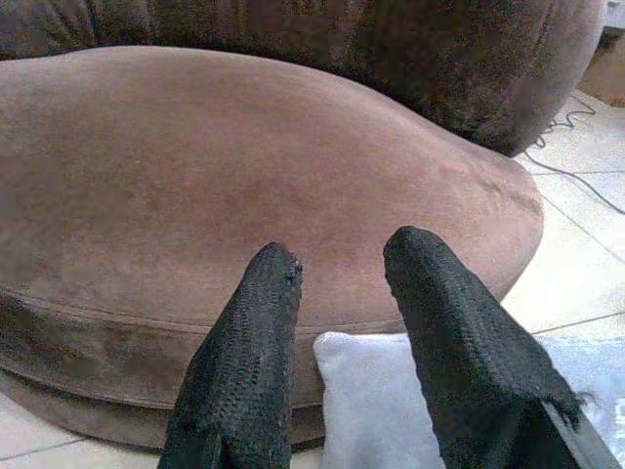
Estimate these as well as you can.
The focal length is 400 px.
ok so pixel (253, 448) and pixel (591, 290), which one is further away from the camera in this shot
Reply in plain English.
Depth comparison of pixel (253, 448) and pixel (591, 290): the farther is pixel (591, 290).

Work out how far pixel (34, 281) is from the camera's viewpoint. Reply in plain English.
Pixel (34, 281) lies at roughly 26.2 centimeters from the camera.

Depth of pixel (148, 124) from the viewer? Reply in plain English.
The distance from the camera to pixel (148, 124) is 35.4 centimeters.

